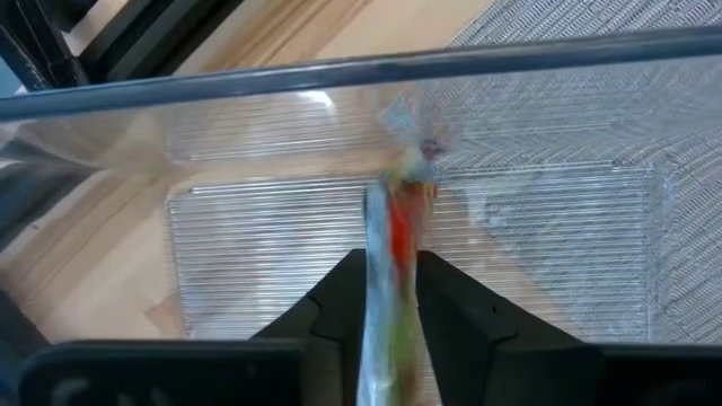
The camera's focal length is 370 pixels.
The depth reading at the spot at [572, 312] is 145 millimetres.
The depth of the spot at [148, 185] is 165 millimetres.
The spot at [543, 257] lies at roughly 144 millimetres from the camera.
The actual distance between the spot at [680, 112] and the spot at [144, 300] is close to 240 millimetres.
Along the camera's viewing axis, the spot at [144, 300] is 170 millimetres out.
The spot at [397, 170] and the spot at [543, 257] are 67 millimetres apart.
